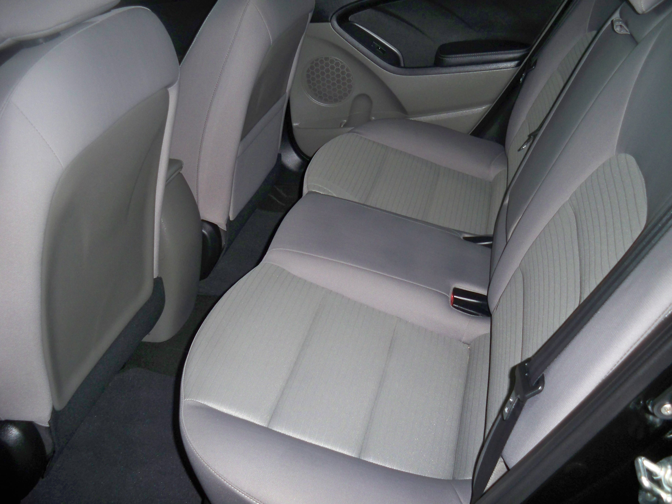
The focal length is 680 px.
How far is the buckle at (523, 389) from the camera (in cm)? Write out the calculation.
Endpoints: (502, 412), (544, 377)
True span ~ 7.0 cm
Span in pixels = sqrt((544 - 502)**2 + (412 - 377)**2) = 55 px
Depth = focal length * true span / span in pixels = 680 * 7.0 / 55 = 86.5 cm
